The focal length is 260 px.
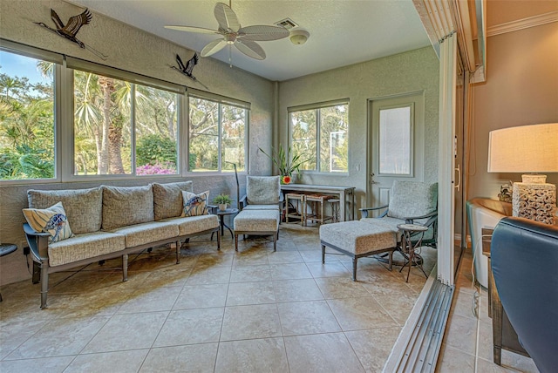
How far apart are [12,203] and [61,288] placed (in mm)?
957

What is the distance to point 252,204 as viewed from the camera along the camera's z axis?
4.55 meters

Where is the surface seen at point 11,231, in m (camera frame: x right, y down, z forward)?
(-2.59, 0.43, 2.50)

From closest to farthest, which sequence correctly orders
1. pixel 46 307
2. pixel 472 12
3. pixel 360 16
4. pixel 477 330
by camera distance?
pixel 477 330
pixel 46 307
pixel 472 12
pixel 360 16

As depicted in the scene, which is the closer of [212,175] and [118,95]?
[118,95]

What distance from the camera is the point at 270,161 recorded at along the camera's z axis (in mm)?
5664

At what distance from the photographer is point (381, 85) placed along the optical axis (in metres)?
4.39

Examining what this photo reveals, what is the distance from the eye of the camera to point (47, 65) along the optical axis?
274 cm

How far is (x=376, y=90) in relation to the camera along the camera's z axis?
445 centimetres

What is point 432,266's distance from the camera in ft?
9.70

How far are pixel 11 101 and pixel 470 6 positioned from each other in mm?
4530

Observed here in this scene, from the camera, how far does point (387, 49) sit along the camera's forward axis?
402 centimetres

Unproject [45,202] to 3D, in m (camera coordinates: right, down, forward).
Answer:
(-2.25, 0.16, 2.49)

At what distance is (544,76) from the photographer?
2.99 meters

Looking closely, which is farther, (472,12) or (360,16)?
(360,16)

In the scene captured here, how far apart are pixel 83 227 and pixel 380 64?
4.82 meters

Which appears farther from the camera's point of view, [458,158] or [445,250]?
[458,158]

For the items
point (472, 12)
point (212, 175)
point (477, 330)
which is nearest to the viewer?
point (477, 330)

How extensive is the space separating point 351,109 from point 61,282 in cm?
474

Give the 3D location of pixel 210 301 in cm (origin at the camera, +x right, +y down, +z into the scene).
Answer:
(-58, 97, 219)

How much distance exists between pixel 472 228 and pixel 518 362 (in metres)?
1.25

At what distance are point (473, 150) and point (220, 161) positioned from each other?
388 centimetres

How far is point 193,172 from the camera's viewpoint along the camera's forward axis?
4.24m
